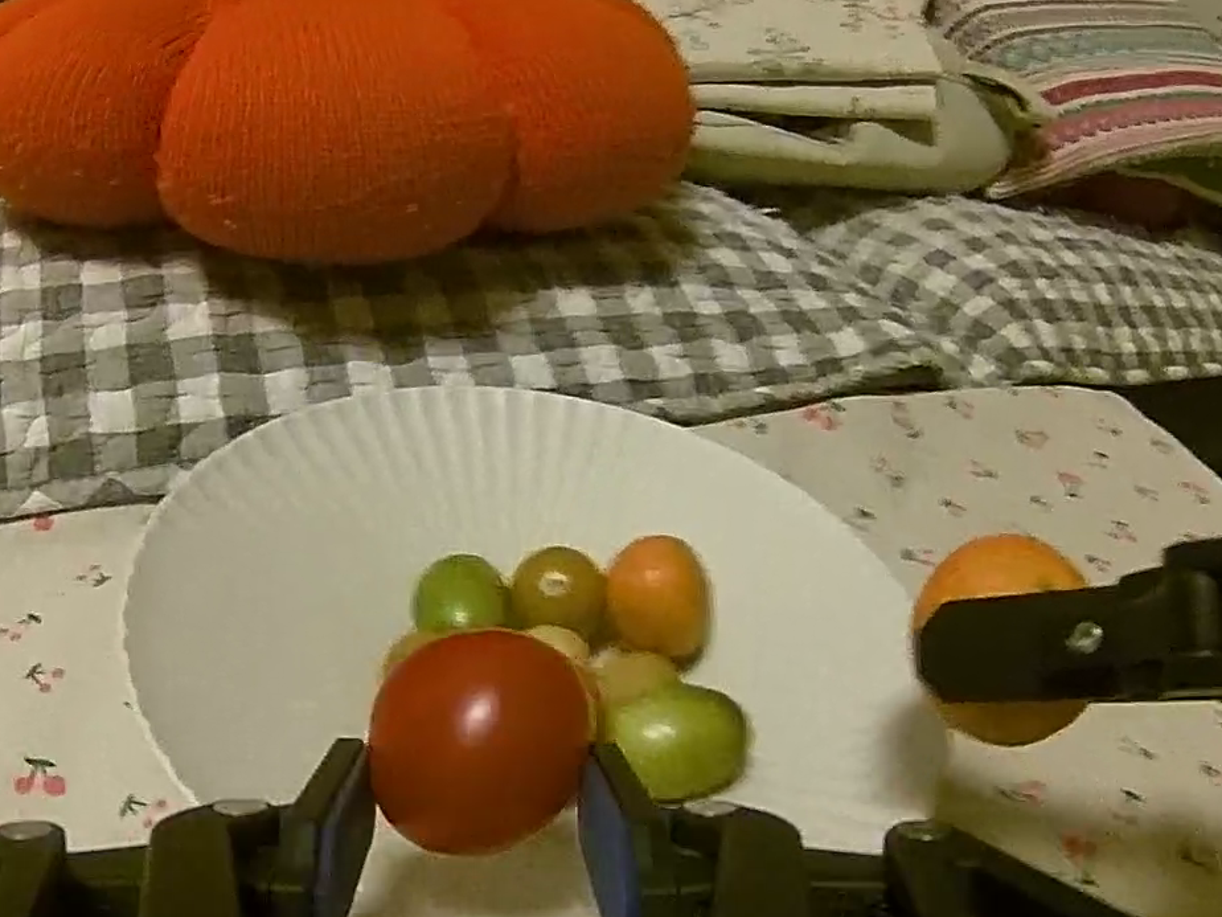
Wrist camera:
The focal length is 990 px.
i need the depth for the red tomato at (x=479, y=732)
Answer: I'd say 13.9 cm.
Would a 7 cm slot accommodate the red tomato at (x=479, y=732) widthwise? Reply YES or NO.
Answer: YES.
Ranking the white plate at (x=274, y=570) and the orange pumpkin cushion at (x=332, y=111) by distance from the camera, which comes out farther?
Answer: The orange pumpkin cushion is the farther one.
